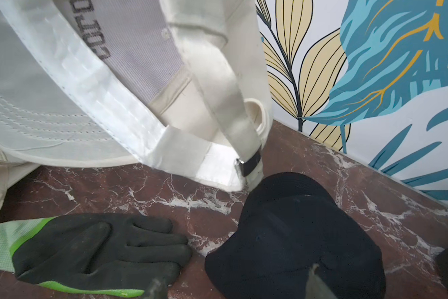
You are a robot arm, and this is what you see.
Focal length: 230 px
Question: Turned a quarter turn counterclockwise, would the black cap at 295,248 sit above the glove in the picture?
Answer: yes

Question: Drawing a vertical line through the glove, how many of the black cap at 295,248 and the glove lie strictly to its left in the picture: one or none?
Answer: none

